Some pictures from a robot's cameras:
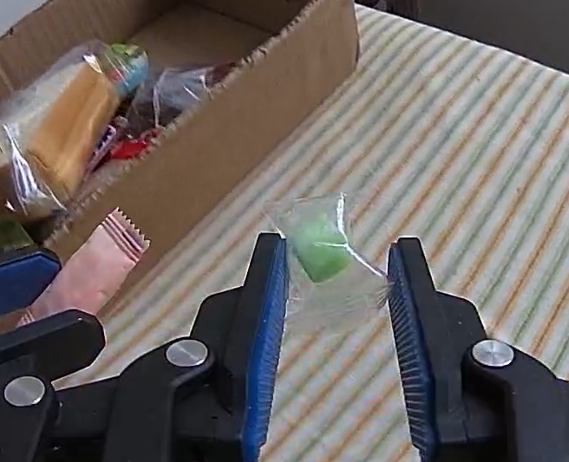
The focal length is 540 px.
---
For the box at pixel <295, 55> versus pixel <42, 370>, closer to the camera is pixel <42, 370>.
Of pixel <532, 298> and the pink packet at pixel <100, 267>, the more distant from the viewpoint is pixel <532, 298>.
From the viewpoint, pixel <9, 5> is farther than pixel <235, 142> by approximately 10 centimetres.
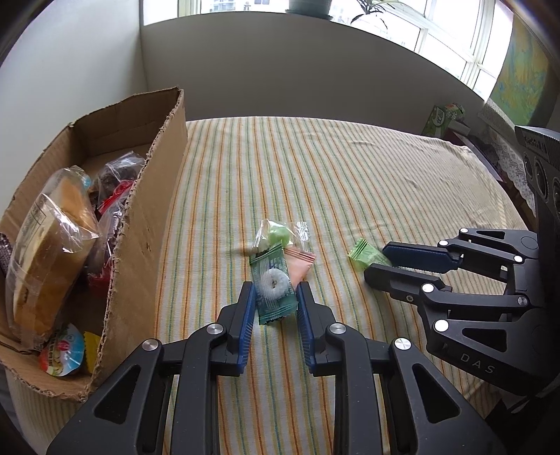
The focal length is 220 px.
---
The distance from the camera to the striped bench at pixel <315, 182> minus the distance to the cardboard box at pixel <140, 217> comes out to 10 centimetres.
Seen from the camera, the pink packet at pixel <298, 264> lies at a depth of 13 centimetres.
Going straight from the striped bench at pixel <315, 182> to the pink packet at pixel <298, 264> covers 9 centimetres.
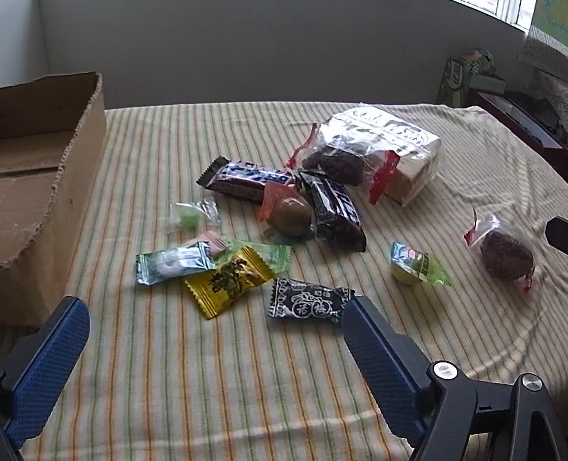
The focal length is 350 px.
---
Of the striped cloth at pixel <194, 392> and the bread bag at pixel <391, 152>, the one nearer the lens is the striped cloth.
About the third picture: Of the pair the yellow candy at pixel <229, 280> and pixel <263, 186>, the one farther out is pixel <263, 186>.
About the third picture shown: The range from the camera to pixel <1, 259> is 17 centimetres.
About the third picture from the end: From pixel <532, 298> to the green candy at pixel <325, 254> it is 11 centimetres.
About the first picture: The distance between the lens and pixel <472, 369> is 8 centimetres.
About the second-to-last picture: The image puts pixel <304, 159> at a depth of 21 centimetres.
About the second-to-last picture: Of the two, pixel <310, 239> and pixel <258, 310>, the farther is pixel <310, 239>.
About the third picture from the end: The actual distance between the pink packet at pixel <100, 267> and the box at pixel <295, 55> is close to 14 centimetres.
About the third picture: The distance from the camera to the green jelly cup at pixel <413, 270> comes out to 21 centimetres.
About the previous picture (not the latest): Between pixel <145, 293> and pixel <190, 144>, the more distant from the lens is pixel <190, 144>.
